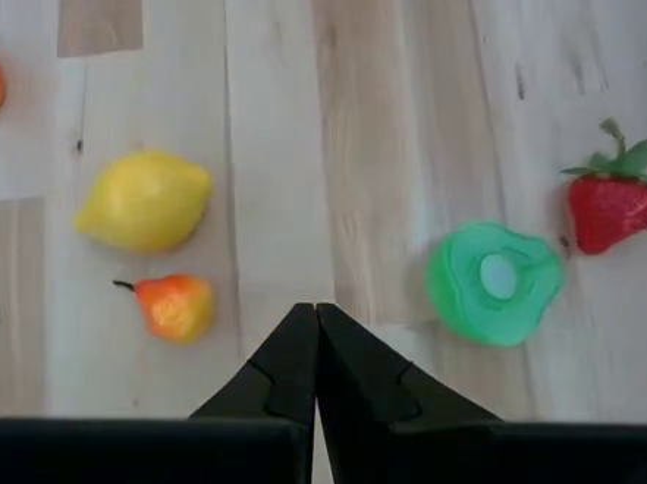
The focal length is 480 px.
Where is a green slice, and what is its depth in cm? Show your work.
Location: (492, 280)
Edges: (428, 262), (548, 303)
Size in the image = sqrt((548 - 428)**2 + (303 - 262)**2) = 127 px
Actual size ~ 5.2 cm
Depth = focal length * actual size / size in the image = 480 * 5.2 / 127 = 19.7 cm
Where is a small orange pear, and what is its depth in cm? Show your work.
Location: (173, 305)
Edges: (163, 276), (163, 338)
Size in the image = 338 - 276 = 62 px
Actual size ~ 2.5 cm
Depth = focal length * actual size / size in the image = 480 * 2.5 / 62 = 19.4 cm
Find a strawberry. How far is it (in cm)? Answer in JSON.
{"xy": [615, 209], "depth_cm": 18.4}
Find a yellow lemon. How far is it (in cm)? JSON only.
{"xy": [145, 203], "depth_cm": 19.4}
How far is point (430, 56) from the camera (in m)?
0.227
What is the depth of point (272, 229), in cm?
22.2
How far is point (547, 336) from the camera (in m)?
0.202
